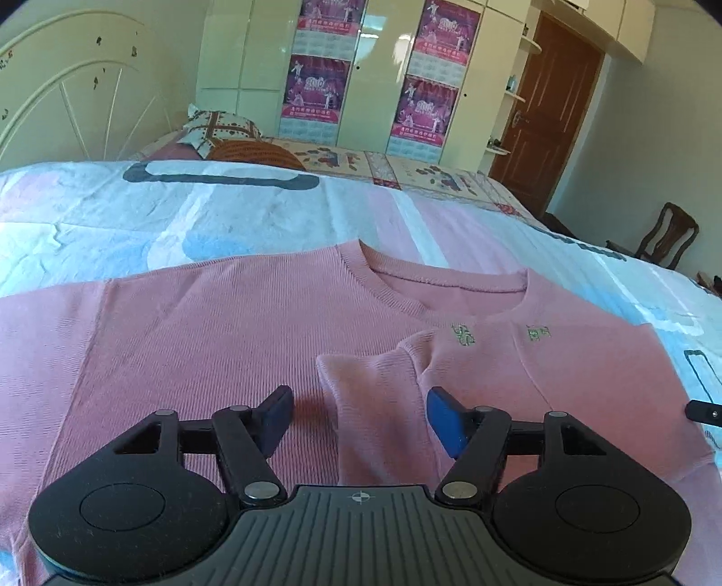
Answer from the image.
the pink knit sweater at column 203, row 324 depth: 0.18 m
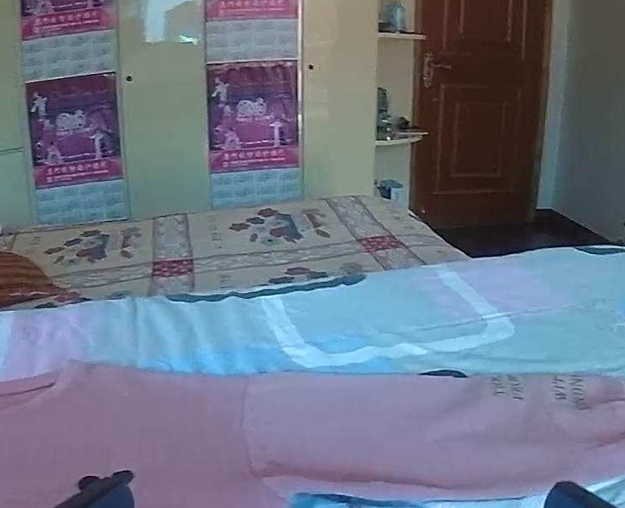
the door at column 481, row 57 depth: 3.27 m
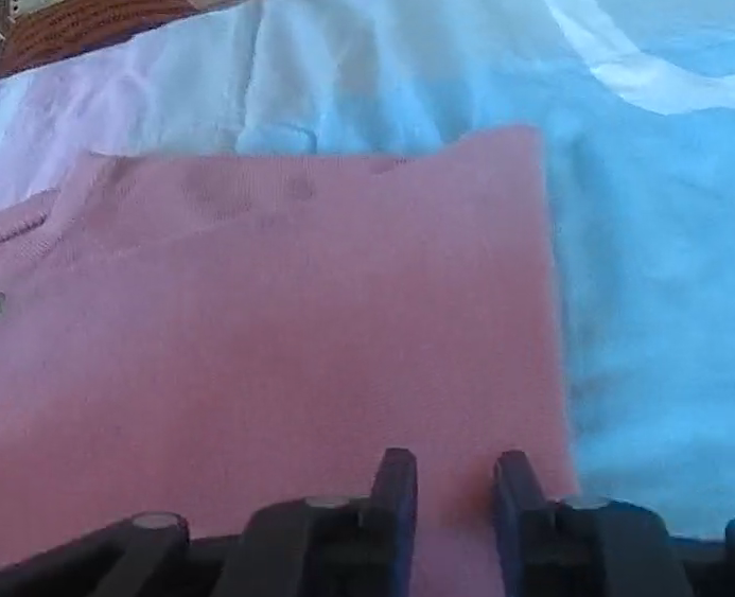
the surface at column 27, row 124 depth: 0.42 m
